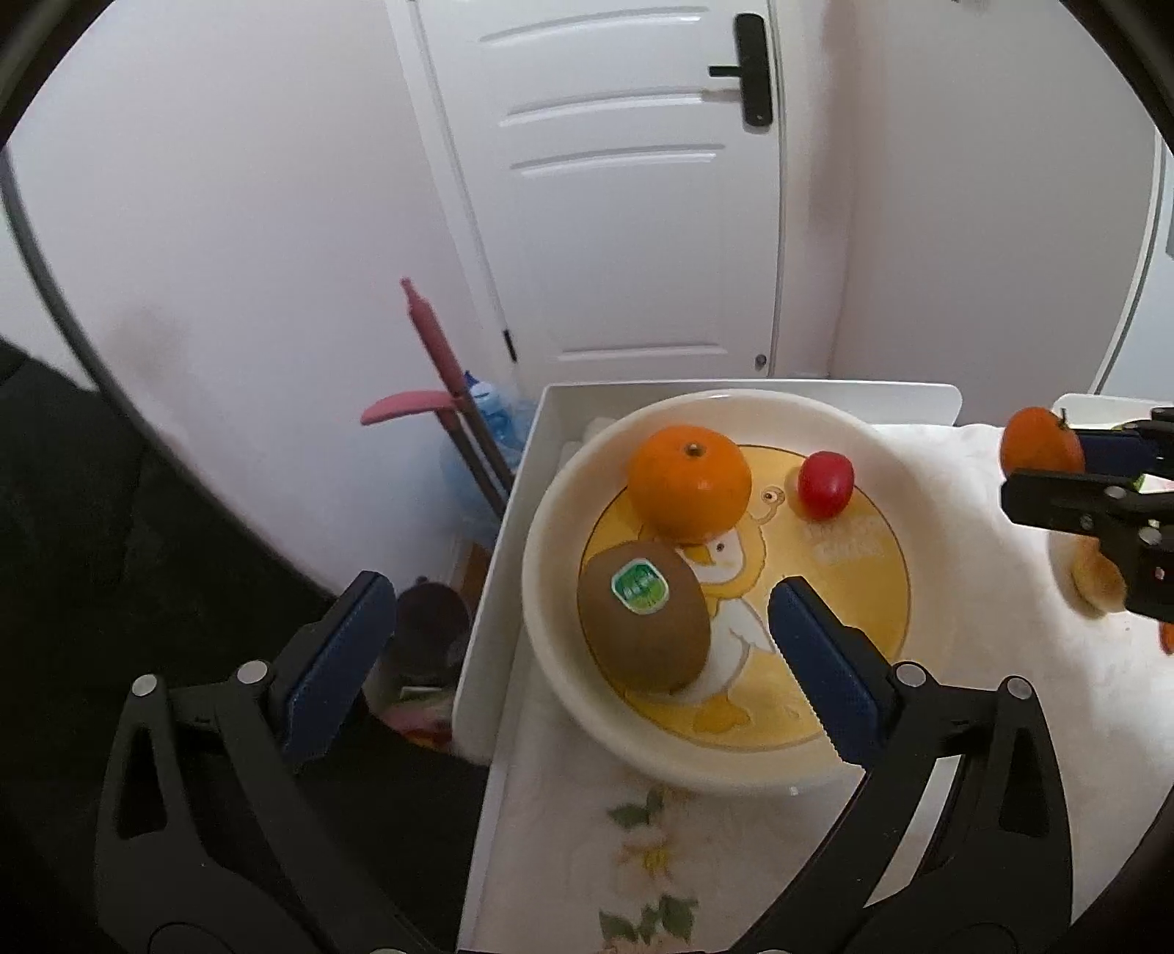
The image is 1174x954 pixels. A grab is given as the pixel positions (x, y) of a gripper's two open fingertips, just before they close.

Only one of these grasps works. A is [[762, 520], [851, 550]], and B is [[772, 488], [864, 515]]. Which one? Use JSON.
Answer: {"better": "B", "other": "misses"}

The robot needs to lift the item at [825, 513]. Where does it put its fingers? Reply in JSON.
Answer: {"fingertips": [[776, 473], [862, 518]]}

